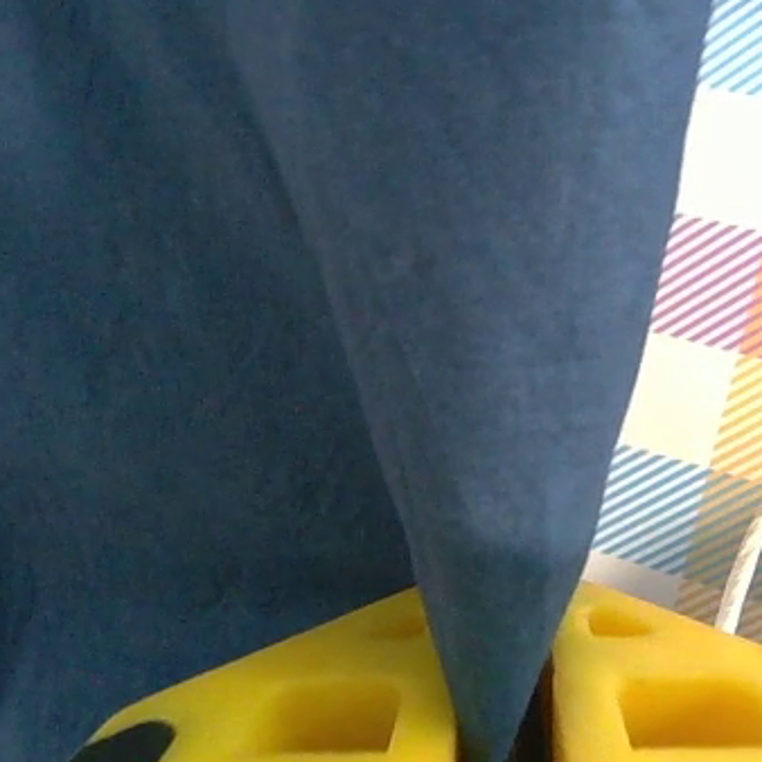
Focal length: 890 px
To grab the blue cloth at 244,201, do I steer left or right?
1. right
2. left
2.
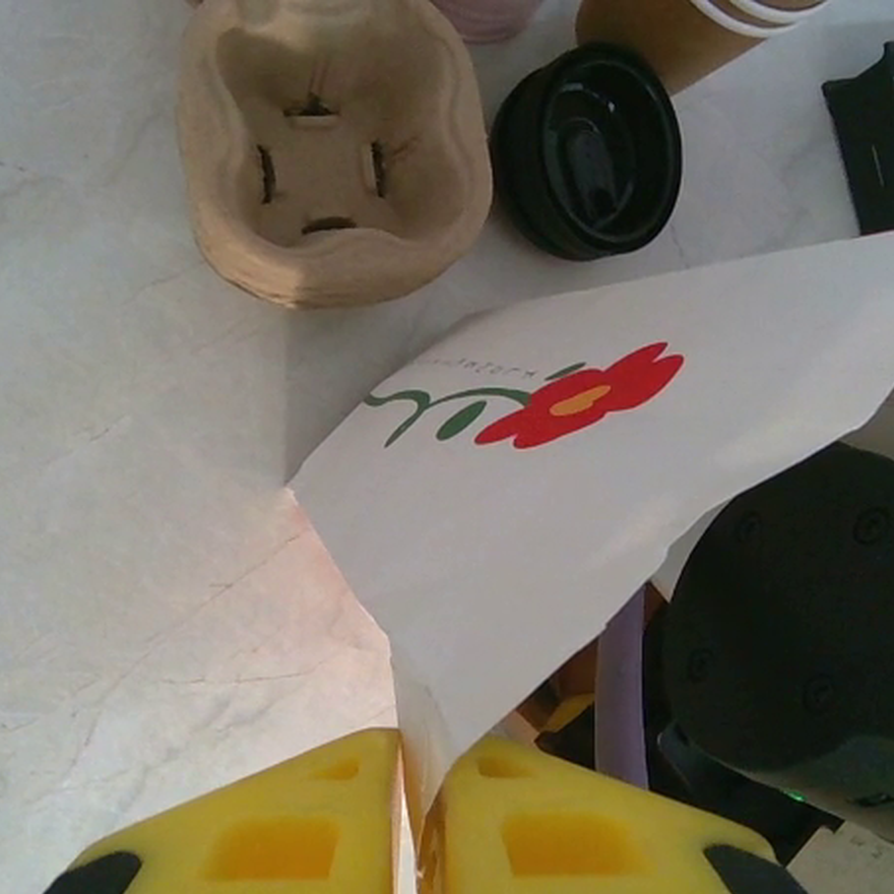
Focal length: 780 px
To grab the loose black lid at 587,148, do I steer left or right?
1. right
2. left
1.
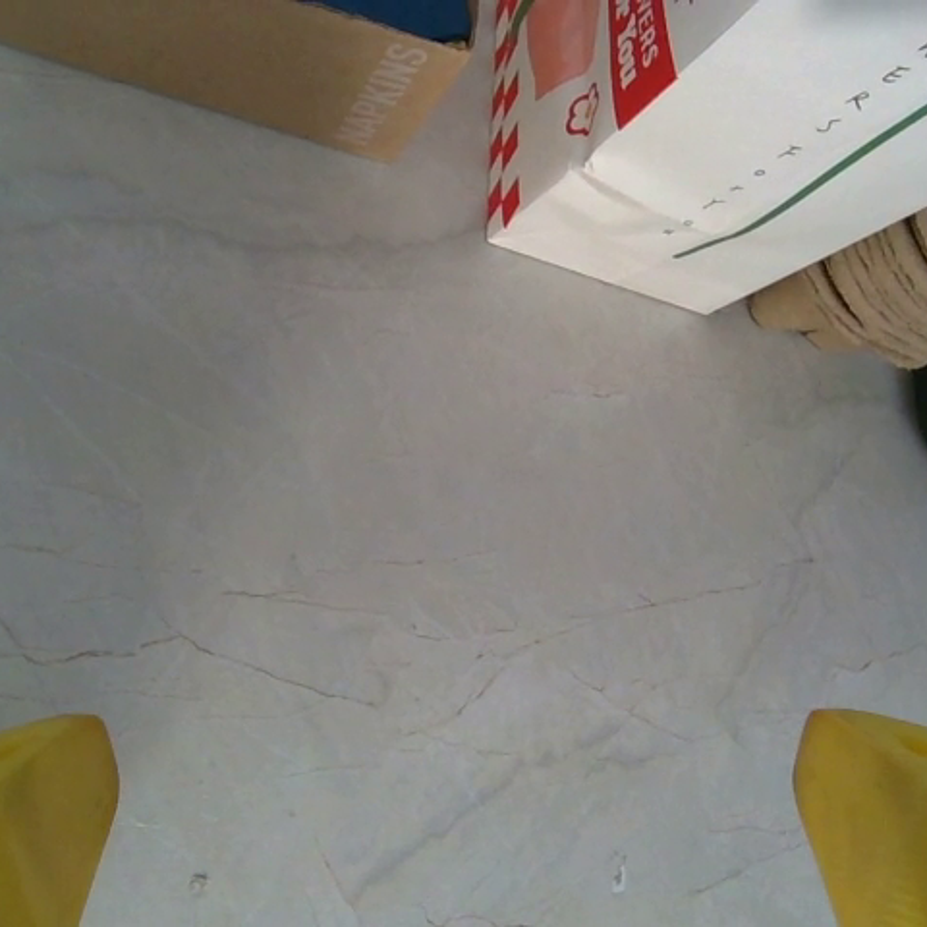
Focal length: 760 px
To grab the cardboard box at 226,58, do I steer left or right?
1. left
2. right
1.
